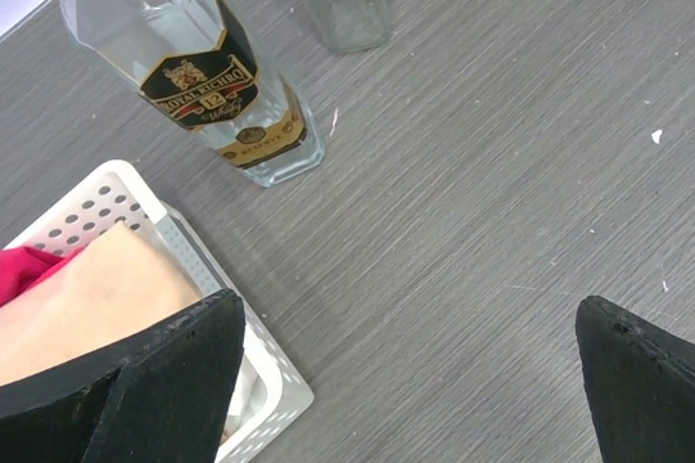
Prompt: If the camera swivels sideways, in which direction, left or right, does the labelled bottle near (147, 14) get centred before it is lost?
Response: left

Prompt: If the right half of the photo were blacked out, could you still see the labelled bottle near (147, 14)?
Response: yes

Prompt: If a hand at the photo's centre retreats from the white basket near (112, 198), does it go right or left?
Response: right

